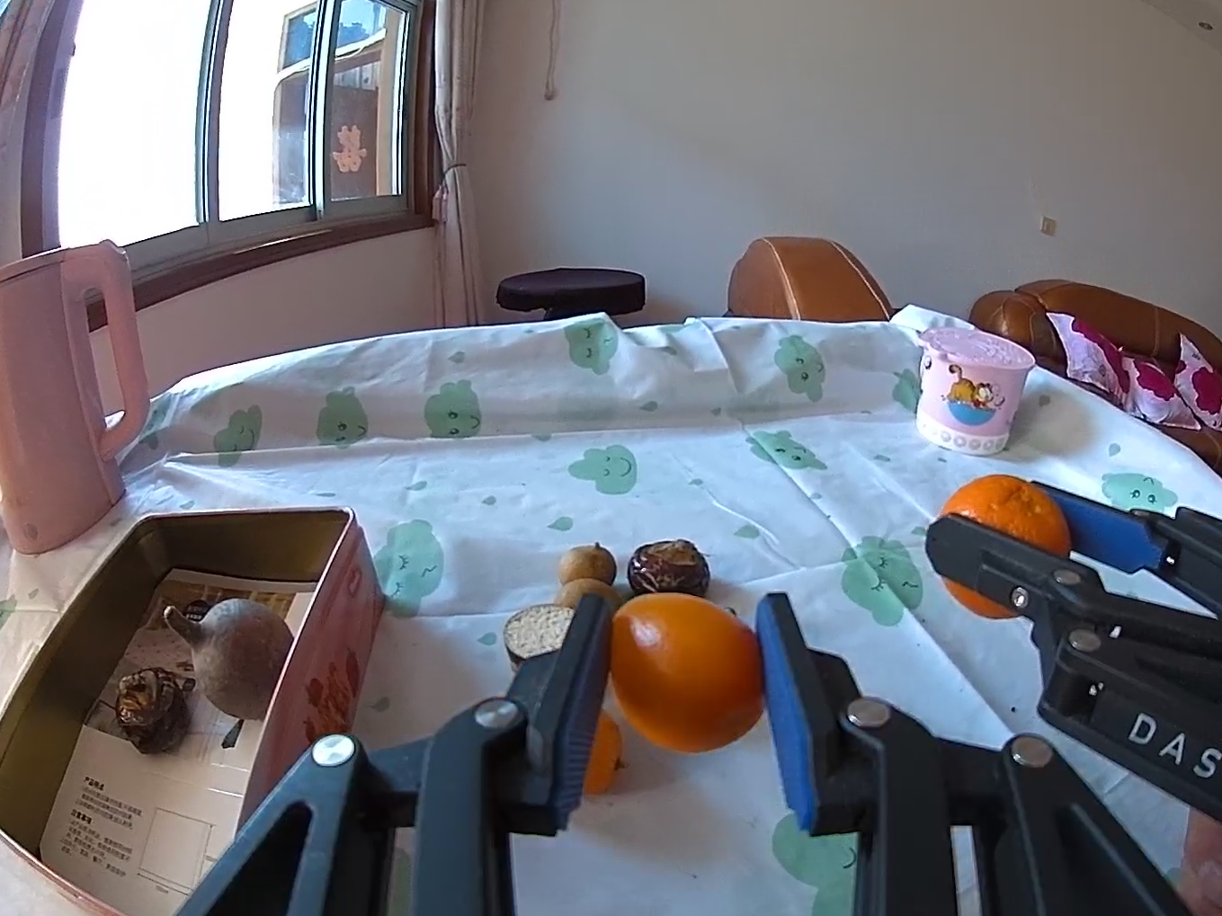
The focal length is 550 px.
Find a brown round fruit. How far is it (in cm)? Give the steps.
Pixel: (591, 563)
Edge pixels: (558, 563), (616, 563)
Size in pixels = 616 - 558 = 58 px
Physical size ≈ 2.6 cm
Distance from the camera = focal length · physical size / size in pixels = 550 · 2.6 / 58 = 24.7 cm
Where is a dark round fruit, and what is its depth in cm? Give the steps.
Pixel: (661, 567)
Edge pixels: (628, 566), (709, 568)
Size in pixels = √((709 - 628)² + (568 - 566)²) = 81 px
Physical size ≈ 3.6 cm
Distance from the camera = focal length · physical size / size in pixels = 550 · 3.6 / 81 = 24.4 cm
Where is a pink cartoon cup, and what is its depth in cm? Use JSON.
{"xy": [970, 377], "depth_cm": 37.8}
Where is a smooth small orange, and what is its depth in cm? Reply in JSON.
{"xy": [686, 664], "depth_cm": 10.5}
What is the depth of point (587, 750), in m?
0.085
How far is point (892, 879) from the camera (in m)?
0.047
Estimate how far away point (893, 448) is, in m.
0.408
